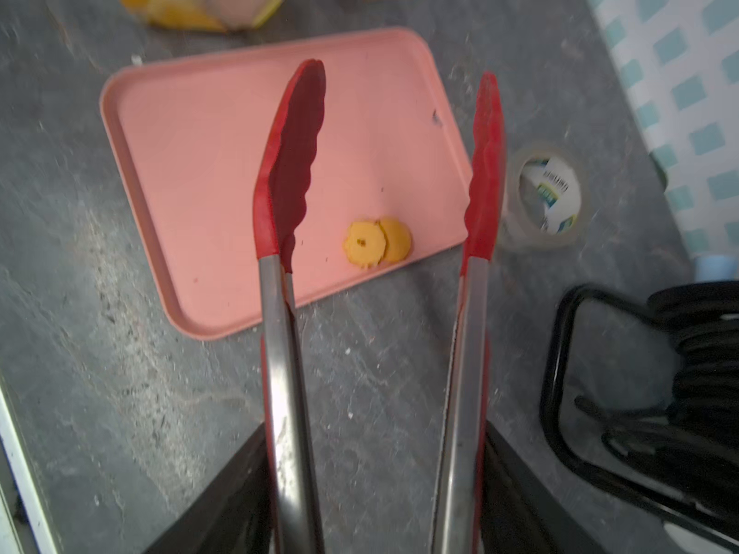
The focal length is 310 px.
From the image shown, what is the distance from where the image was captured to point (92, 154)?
25.6 cm

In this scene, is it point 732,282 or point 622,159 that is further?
point 622,159

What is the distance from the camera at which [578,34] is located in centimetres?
39.7

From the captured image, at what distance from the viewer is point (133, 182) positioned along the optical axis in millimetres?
255

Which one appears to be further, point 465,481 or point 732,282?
point 732,282

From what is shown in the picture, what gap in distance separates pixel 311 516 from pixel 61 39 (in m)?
0.384

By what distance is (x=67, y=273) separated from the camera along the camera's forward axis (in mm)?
245

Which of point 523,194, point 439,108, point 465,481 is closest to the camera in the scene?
point 465,481

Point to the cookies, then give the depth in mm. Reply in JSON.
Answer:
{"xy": [374, 242], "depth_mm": 284}

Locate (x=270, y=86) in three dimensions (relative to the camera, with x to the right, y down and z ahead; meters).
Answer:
(-0.093, -0.169, 0.292)

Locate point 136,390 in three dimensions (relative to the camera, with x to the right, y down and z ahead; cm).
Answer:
(-18.1, 8.2, 24.8)

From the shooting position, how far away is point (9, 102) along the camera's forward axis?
24.6 cm

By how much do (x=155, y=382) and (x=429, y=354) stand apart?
9.24 inches

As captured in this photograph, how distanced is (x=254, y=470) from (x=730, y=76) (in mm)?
587

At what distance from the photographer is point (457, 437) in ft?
0.254

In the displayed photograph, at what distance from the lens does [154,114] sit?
0.876 feet

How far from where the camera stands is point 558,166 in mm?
318

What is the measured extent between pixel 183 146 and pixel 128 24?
0.368ft
